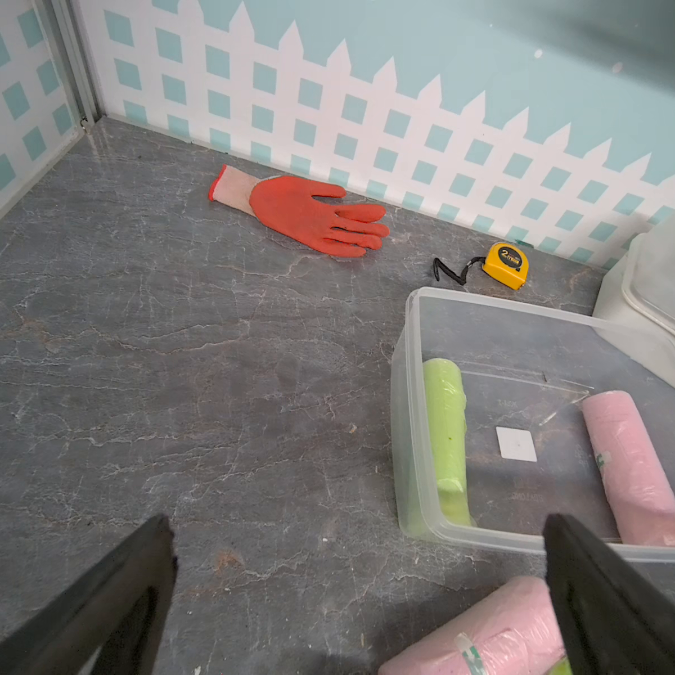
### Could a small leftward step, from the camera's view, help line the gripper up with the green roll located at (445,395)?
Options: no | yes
no

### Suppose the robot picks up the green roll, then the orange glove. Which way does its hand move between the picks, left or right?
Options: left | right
left

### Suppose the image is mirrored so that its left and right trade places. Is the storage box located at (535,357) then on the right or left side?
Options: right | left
left

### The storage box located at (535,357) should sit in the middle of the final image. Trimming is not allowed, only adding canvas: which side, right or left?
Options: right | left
right

